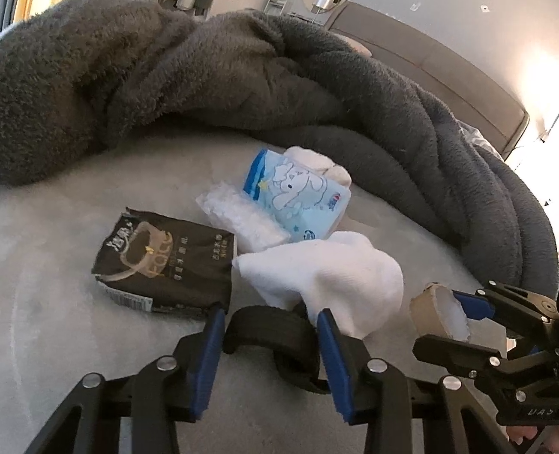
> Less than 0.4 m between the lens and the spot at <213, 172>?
Yes.
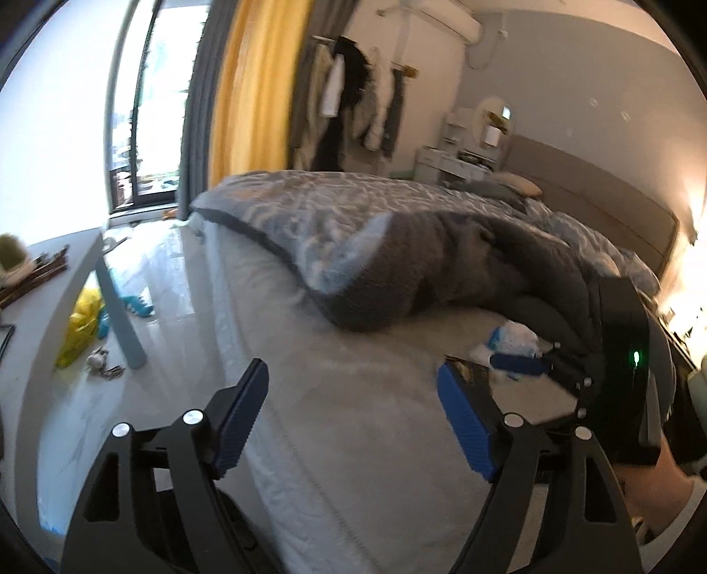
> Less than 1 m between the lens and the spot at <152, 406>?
Yes.
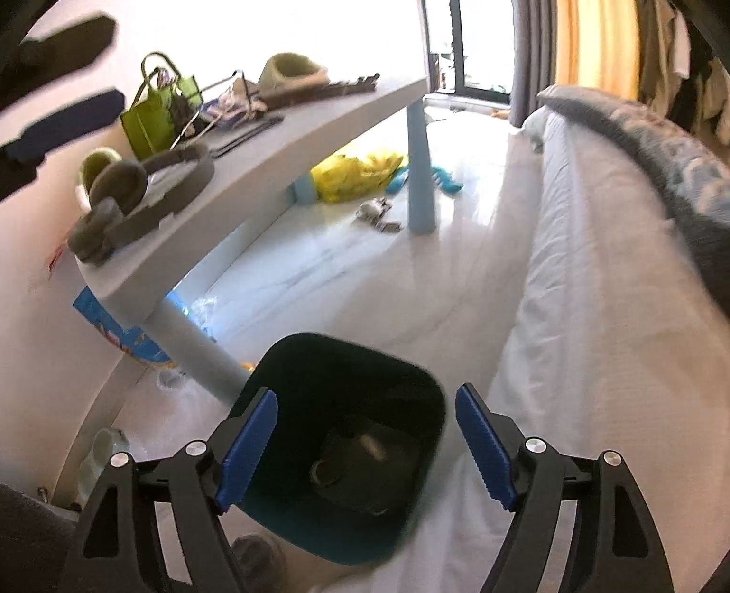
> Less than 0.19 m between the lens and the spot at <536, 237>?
No.
